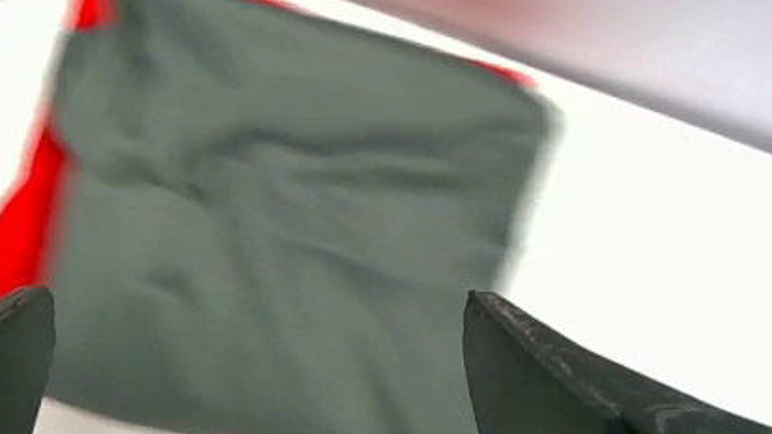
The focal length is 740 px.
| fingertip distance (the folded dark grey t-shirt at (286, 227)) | 17.9cm |
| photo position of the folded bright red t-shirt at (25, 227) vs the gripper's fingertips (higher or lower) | higher |
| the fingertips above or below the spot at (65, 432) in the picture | above |
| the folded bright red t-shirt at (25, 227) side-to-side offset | 10.6cm left |
